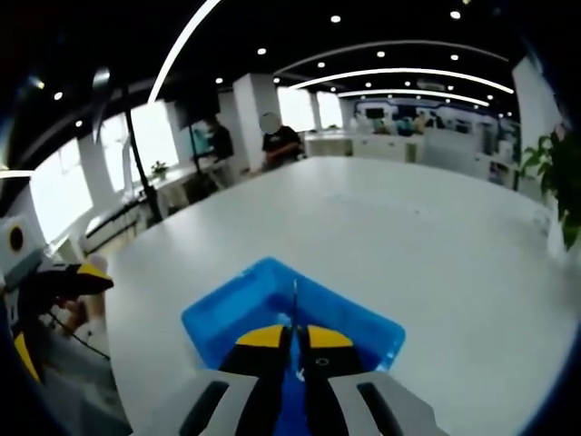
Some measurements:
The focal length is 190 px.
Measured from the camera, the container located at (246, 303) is 210 millimetres away.
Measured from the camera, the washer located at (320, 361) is 70 millimetres away.
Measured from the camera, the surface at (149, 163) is 2742 millimetres away.
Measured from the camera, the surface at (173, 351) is 166 millimetres away.
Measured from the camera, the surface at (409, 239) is 291 millimetres away.
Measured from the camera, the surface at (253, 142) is 3456 millimetres away.
